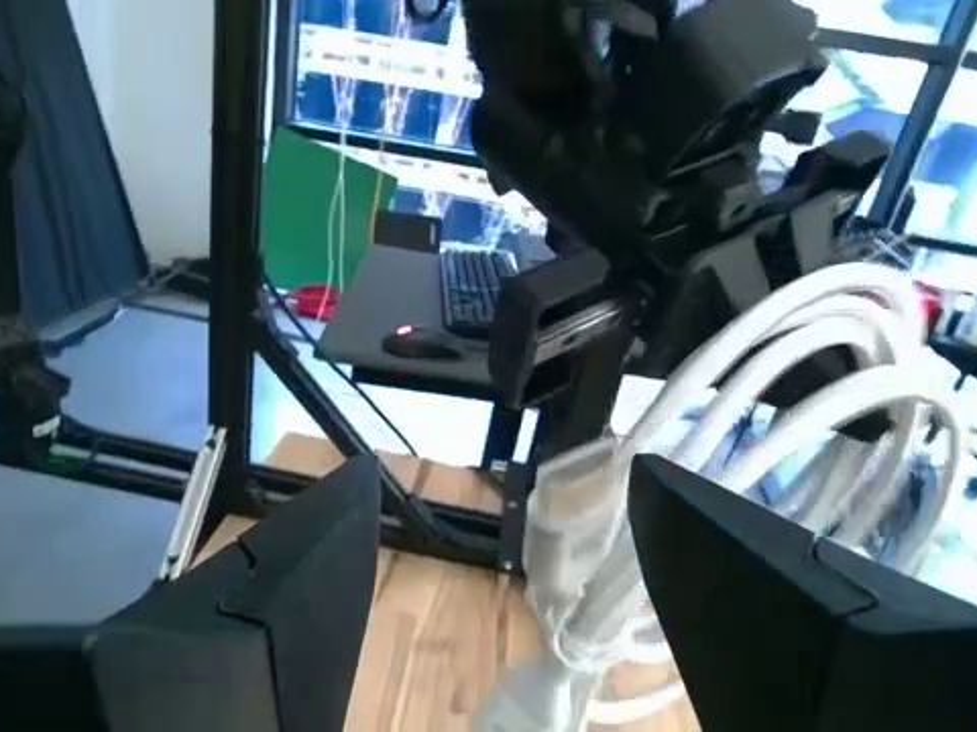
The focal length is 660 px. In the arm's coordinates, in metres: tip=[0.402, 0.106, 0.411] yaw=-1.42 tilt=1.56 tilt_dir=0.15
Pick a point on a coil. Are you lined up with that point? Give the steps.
Coil: at (807, 387)
Going straight down, the gripper lands: below the image
Offset right in the image: about 0.106 m
Offset up in the image: about 0.101 m
Image right, in the arm's axes = (cos(yaw), sin(yaw)) = (cos(-1.42), sin(-1.42)) = (0.150, -0.989)
Image up, in the arm's axes = (-sin(yaw), cos(yaw)) = (0.989, 0.150)
Move = offset right * image right + offset up * image up = 0.106 * (0.150, -0.989) + 0.101 * (0.989, 0.150) = (0.116, -0.090) m
Target = tip + move = (0.402, 0.106) + (0.116, -0.090) = (0.518, 0.016) m
Distance to move = sqrt(0.116^2 + (-0.090)^2) = 0.147 m
Lined up (within 0.02 m)? 0.147 >= 0.02, so no
